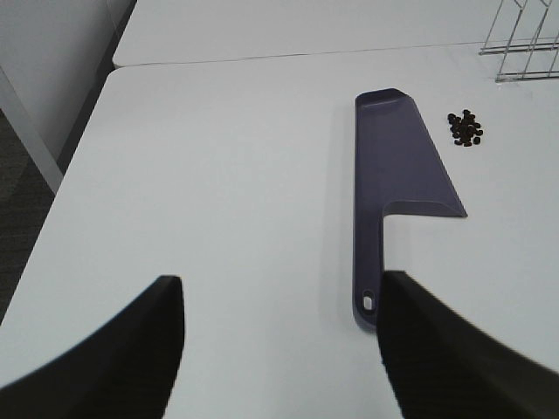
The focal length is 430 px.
The photo places pixel (243, 105) at a depth of 0.57m.
Seen from the camera, pixel (477, 301) lies at a depth of 0.38m.
The actual distance between pixel (382, 300) and pixel (505, 159) is close to 0.44m.
